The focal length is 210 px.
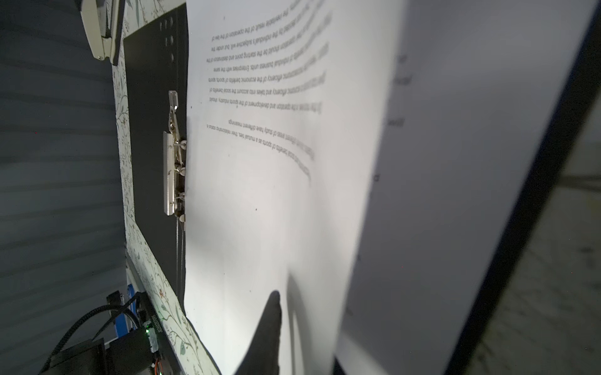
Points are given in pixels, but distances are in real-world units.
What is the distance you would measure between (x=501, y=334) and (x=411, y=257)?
29 millimetres

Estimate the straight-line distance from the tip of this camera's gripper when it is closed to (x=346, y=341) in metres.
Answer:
0.034

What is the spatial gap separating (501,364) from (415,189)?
0.054m

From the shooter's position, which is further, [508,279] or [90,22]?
[90,22]

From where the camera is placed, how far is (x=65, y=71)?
0.439m

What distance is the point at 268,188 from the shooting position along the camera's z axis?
4.61 inches

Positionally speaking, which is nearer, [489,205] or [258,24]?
[489,205]

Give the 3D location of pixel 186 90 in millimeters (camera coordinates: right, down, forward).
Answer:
(-89, -75, 182)

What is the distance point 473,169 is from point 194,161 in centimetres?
18.6

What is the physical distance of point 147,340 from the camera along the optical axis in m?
0.359

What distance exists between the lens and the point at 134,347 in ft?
1.134

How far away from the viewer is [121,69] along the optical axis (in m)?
0.384

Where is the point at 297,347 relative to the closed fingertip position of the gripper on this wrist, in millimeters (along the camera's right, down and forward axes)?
(5, 37, 25)

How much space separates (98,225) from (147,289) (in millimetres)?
257

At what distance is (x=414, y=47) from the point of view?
68mm

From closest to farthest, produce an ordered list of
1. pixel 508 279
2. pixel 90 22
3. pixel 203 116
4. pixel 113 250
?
pixel 508 279 < pixel 203 116 < pixel 90 22 < pixel 113 250

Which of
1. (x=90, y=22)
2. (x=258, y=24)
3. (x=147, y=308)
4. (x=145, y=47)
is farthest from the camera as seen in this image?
(x=147, y=308)

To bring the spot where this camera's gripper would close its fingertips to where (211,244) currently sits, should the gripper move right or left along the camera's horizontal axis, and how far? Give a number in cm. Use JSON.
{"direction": "left", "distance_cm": 6.5}

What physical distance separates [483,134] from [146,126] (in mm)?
355

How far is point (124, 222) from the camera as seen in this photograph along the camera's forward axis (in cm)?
52.1

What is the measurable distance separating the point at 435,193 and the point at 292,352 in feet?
0.373

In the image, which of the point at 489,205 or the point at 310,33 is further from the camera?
the point at 310,33

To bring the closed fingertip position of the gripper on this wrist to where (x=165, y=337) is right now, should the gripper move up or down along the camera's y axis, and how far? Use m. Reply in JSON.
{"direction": "down", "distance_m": 0.191}

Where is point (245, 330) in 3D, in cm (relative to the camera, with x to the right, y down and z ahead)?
(-3.2, 10.1, 15.3)

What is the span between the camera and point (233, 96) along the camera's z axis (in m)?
0.135

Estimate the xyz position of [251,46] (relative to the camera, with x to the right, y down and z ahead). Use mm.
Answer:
(-22, -72, 118)

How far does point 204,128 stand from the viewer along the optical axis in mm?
167
